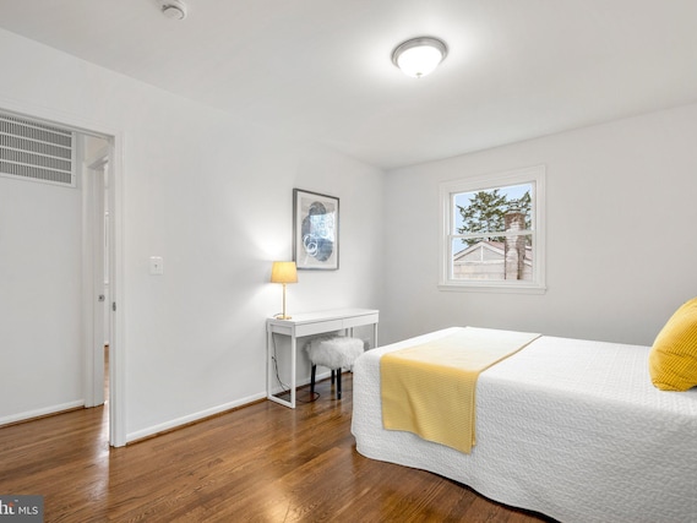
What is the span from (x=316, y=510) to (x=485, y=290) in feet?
9.15

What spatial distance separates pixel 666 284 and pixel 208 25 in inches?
144

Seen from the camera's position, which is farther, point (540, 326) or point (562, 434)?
point (540, 326)

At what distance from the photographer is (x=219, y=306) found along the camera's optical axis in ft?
9.76

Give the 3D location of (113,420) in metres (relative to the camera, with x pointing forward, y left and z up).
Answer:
(2.39, 1.50, -1.01)

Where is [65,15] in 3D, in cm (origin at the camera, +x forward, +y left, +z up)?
(187, 141, 123)

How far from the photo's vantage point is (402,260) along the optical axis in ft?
14.9

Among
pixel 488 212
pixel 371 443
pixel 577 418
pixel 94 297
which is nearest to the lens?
pixel 577 418

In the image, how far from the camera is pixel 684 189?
2872 mm

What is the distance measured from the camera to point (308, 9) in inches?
71.6

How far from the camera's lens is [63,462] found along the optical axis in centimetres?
220

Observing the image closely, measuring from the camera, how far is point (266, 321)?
3293 mm

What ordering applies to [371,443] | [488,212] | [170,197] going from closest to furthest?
1. [371,443]
2. [170,197]
3. [488,212]

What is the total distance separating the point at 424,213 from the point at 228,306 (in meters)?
2.46

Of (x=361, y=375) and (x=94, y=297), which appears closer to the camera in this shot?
(x=361, y=375)

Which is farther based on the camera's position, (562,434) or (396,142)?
(396,142)

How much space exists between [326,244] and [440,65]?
204 centimetres

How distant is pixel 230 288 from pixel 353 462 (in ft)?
5.31

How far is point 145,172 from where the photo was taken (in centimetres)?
256

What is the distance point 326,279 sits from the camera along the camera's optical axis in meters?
3.91

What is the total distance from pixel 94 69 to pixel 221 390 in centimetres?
237

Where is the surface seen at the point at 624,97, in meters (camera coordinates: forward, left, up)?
(2.73, -2.02, 1.20)

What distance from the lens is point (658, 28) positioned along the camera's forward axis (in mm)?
1954
